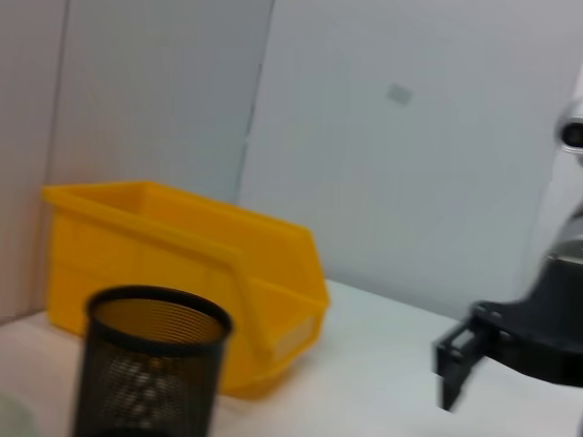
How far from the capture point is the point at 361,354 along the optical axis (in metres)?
0.641

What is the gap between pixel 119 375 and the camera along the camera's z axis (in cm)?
32.8

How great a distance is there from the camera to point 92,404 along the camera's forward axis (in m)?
0.338

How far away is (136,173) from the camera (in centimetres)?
67.6

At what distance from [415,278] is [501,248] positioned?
11.7cm

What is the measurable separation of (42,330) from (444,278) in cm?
52.1

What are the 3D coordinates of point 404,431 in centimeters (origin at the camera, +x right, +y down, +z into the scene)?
(9.0, 16.9, 50.8)

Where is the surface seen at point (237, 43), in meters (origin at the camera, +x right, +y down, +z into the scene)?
(-0.068, -0.222, 0.819)

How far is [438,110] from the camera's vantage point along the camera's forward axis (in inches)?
33.01

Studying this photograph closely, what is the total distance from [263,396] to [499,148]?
0.479m

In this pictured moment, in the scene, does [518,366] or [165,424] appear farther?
[518,366]

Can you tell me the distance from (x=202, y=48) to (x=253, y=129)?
20.1 cm

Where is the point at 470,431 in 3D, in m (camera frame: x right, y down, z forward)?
(0.147, 0.176, 0.531)

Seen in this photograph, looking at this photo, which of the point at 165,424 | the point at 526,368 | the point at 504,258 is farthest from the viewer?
the point at 504,258

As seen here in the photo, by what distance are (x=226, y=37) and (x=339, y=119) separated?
0.193m

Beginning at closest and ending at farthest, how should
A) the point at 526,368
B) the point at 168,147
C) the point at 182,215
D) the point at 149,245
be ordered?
the point at 526,368 → the point at 149,245 → the point at 182,215 → the point at 168,147

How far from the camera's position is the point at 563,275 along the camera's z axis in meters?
0.411

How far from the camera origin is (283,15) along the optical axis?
88.3cm

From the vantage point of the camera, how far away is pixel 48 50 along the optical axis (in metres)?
0.513

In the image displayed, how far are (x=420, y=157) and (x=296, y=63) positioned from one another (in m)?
0.213

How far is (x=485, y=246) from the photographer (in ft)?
2.739

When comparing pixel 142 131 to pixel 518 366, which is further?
pixel 142 131

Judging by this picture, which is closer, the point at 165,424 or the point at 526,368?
the point at 165,424
